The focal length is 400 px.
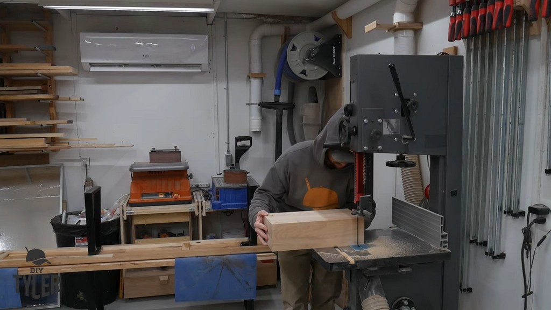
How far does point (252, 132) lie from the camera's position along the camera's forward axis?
4156 mm

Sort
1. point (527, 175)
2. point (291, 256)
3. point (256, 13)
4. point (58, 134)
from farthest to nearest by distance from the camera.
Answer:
point (256, 13) > point (58, 134) > point (291, 256) > point (527, 175)

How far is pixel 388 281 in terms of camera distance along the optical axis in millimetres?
1591

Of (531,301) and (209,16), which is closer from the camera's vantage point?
(531,301)

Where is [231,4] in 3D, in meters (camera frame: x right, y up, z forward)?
(-0.39, 1.34, 3.60)

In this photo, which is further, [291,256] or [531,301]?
[291,256]

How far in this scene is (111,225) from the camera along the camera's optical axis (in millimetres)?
3410

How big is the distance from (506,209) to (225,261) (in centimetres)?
187

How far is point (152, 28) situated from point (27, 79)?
1201 millimetres

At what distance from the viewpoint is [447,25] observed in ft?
7.44

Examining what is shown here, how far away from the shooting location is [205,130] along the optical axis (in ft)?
13.4

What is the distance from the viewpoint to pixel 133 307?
3422 millimetres

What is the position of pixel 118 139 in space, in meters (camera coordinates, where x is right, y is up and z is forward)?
(-1.52, 0.15, 3.90)

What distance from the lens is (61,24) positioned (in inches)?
147

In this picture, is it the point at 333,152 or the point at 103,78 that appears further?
the point at 103,78

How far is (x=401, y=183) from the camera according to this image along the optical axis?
2.78 metres

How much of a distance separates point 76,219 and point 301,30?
2.74 metres

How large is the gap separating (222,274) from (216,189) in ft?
2.64

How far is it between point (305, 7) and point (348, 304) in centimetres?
285

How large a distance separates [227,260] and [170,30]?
2308 mm

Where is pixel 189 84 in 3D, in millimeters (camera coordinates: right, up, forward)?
(-855, 695, 4004)

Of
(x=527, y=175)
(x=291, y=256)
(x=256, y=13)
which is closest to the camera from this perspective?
(x=527, y=175)

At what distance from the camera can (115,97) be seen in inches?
152
